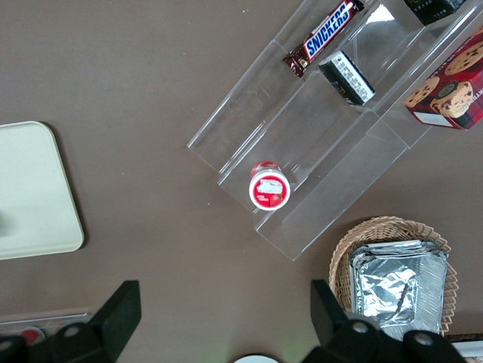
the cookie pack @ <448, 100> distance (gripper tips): 0.299m
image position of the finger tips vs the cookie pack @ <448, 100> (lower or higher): lower
